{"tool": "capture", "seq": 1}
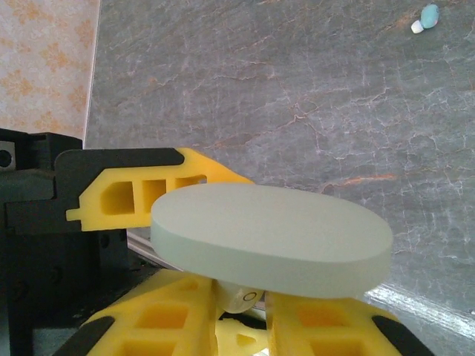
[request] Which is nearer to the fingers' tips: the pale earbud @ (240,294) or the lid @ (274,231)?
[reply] Closer one's the pale earbud.
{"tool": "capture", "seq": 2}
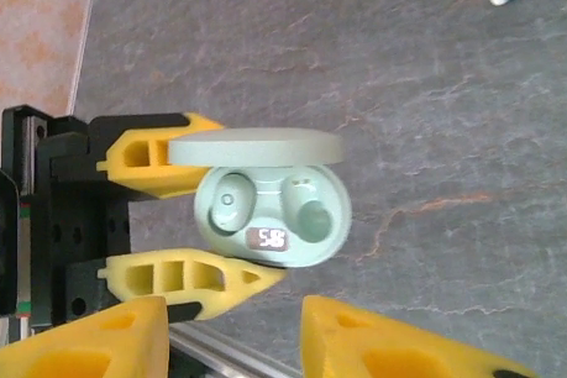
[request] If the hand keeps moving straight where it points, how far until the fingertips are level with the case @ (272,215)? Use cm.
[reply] Around 7.9 cm forward.
